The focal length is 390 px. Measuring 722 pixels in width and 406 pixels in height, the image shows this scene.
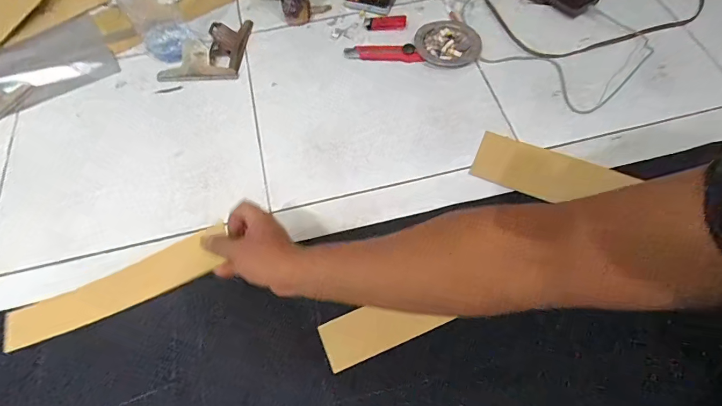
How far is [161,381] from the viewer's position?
18.82 inches

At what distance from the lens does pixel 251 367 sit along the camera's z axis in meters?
0.47

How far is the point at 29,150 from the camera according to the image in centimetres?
63.0

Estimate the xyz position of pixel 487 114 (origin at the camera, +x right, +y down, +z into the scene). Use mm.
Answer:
(211, -148, 658)

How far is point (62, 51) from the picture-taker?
803mm

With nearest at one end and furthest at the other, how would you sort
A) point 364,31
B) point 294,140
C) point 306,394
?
1. point 306,394
2. point 294,140
3. point 364,31

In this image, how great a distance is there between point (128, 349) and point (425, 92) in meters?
0.57

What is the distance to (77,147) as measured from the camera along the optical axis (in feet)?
2.09

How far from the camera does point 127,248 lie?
55.2 cm

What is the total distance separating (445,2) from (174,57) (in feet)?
1.69

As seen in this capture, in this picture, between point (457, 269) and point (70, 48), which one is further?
point (70, 48)

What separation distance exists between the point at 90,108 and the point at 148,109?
9.7 centimetres

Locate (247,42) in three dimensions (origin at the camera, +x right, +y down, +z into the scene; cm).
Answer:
(-21.3, -30.1, 74.9)

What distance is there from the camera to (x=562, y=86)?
25.64 inches

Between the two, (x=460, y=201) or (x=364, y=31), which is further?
(x=364, y=31)

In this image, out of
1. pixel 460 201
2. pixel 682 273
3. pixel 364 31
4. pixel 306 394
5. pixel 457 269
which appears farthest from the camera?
pixel 364 31

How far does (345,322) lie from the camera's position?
49.7 centimetres

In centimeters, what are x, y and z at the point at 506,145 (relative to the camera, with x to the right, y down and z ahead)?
(22.1, -8.7, 59.8)

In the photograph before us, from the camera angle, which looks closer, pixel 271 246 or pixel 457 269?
pixel 457 269

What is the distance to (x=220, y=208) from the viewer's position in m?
0.59

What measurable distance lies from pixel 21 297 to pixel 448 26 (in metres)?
0.78

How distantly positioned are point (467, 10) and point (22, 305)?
2.788ft

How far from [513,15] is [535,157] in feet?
1.11
